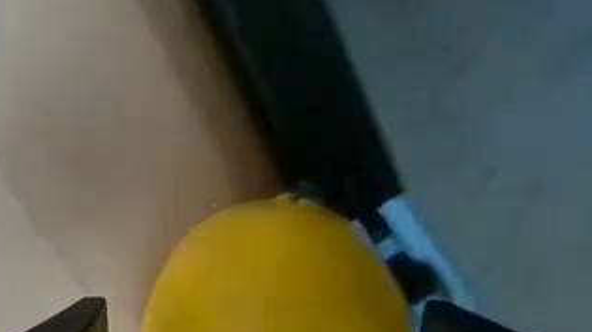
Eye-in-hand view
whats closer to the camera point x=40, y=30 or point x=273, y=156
Point x=40, y=30.
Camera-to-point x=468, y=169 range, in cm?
About 15.6 cm.
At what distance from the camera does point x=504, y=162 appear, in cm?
About 15.9 cm.
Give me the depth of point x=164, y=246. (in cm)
About 14.2 cm.
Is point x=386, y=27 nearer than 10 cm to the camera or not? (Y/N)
N.
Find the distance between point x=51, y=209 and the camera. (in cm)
About 13.2 cm.
